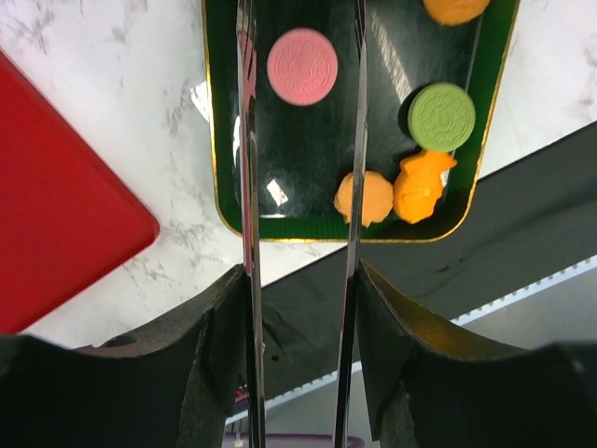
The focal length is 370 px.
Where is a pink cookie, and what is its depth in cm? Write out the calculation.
Location: (301, 60)
Endpoints: (268, 66), (337, 66)
Size in pixels = 337 - 268 = 69 px
Physical size ≈ 4.4 cm
Depth = focal length × physical size / size in pixels = 370 × 4.4 / 69 = 23.6 cm
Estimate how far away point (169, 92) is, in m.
0.243
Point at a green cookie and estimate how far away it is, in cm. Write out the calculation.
Location: (442, 116)
Endpoints: (441, 83), (441, 151)
Size in pixels = 151 - 83 = 68 px
Physical size ≈ 4.4 cm
Depth = focal length × physical size / size in pixels = 370 × 4.4 / 68 = 23.9 cm
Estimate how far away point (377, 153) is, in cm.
26.3
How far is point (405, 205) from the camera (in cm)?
26.3
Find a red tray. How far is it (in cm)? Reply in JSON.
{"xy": [73, 223], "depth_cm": 27.6}
